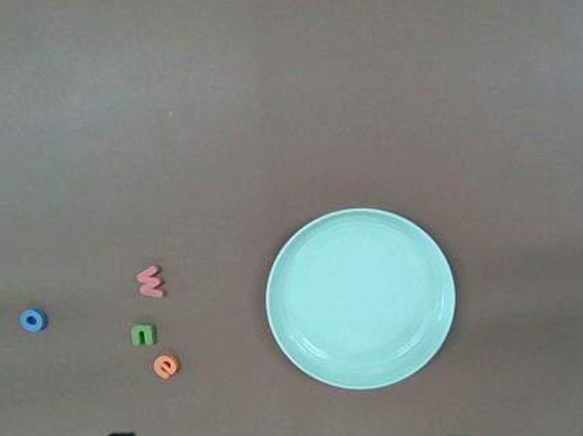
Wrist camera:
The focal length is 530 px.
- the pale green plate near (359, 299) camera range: 562mm
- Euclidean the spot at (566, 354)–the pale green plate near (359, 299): 240mm
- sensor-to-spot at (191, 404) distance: 601mm
